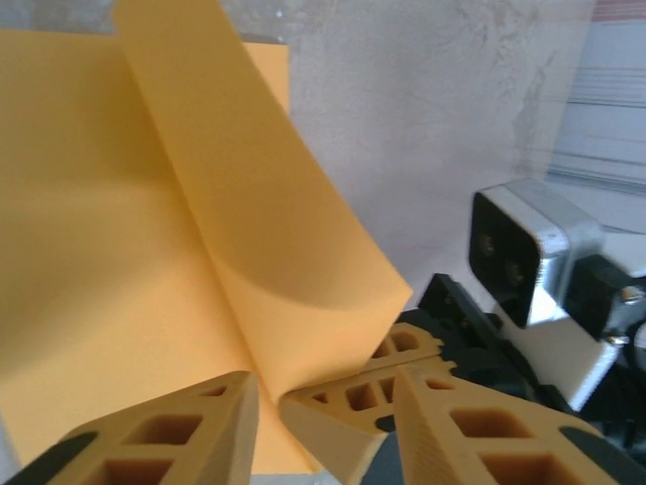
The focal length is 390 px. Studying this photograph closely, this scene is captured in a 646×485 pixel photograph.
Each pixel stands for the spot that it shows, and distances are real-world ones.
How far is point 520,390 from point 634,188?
55.3 cm

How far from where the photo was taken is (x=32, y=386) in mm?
95

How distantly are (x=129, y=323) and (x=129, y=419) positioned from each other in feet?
0.152

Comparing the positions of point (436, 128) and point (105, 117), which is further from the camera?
point (436, 128)

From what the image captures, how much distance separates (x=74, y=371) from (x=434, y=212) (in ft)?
0.732

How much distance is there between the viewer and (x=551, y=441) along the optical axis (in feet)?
0.194

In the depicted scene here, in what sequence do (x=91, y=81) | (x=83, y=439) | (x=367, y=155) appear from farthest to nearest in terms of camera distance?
1. (x=367, y=155)
2. (x=91, y=81)
3. (x=83, y=439)

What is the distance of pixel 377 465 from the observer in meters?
0.137

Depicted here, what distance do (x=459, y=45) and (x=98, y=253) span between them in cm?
21.9

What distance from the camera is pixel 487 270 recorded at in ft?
0.479

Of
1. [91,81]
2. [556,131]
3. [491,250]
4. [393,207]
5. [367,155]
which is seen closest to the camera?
[91,81]

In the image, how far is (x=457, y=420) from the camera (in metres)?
0.071

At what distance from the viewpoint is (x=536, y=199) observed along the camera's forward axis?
0.133m

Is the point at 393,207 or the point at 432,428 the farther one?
the point at 393,207

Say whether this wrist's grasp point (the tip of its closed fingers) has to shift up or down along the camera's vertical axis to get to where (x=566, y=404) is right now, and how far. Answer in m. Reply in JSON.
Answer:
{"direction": "down", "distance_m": 0.026}

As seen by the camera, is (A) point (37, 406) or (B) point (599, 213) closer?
(A) point (37, 406)

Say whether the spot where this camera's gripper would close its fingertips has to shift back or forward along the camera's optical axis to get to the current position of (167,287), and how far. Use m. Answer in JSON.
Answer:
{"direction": "forward", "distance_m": 0.022}

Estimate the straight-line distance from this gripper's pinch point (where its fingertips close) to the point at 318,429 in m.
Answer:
0.055

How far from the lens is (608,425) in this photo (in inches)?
6.31

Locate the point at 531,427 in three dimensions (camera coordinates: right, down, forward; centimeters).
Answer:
(3.4, 3.0, 6.3)

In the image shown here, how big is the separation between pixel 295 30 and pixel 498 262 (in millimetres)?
104

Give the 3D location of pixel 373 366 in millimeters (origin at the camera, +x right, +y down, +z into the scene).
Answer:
(21, 48, 149)

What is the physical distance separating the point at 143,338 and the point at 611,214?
65.7 centimetres

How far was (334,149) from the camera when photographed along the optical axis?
0.161 m

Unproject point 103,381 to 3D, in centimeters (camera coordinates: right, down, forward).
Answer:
(-6.0, 3.9, 10.9)

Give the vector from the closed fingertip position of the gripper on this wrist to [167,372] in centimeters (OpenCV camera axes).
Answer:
(-4.9, 0.8, 3.1)

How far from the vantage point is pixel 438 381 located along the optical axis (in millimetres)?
81
